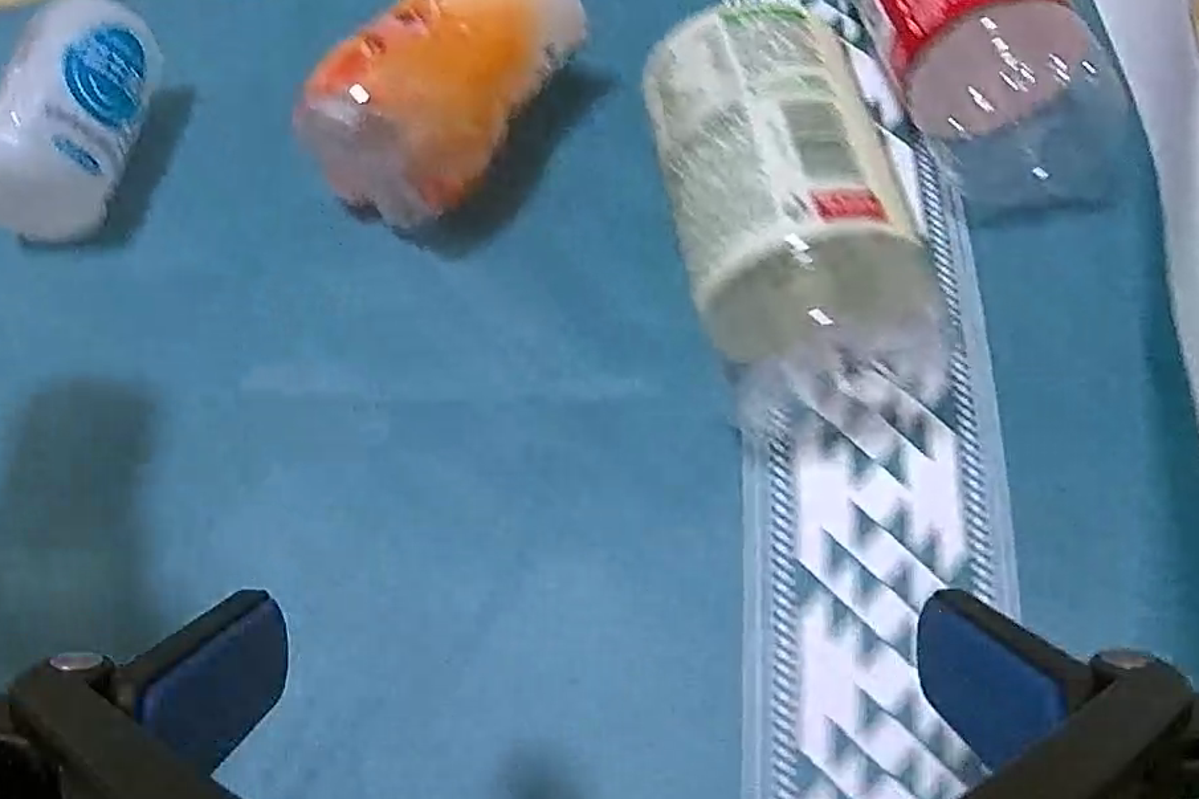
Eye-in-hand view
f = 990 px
If you subtract the horizontal image position of the white-blue cup near x=70, y=130 from that of the orange cup near x=441, y=84, measured from the left edge, is the result positive? yes
Shifting the orange cup near x=441, y=84 which way, left or right in the camera view, would widen the horizontal gap between it and the green-label cup near x=779, y=190? left
